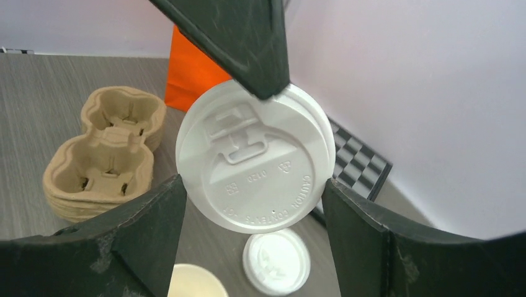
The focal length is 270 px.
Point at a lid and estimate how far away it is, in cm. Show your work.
Position in the image: (276, 259)
Opposite edges: (244, 270), (309, 257)
Apparent size = sqrt((309 - 244)**2 + (270 - 257)**2) = 66 px
True size ~ 9.5 cm
Depth = focal length * true size / apparent size = 270 * 9.5 / 66 = 38.9 cm
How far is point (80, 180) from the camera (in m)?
0.32
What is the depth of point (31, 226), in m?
0.31
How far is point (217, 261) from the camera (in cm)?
36.2
